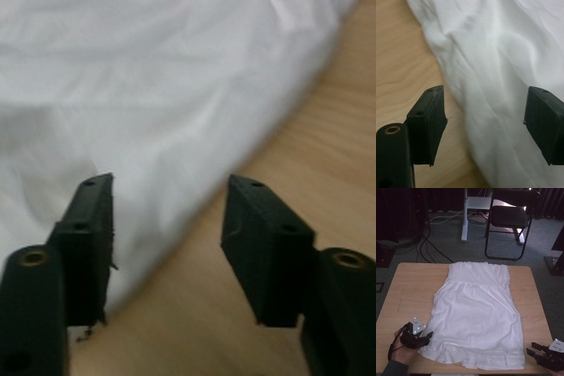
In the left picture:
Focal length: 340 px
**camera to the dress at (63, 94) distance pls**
Roughly 9.5 inches from the viewpoint.

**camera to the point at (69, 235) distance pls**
Roughly 2.9 inches from the viewpoint.

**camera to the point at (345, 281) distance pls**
Roughly 2.8 inches from the viewpoint.

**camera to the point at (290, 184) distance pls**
Roughly 7.4 inches from the viewpoint.

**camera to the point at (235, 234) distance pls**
Roughly 3.9 inches from the viewpoint.

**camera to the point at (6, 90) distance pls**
Roughly 9.7 inches from the viewpoint.

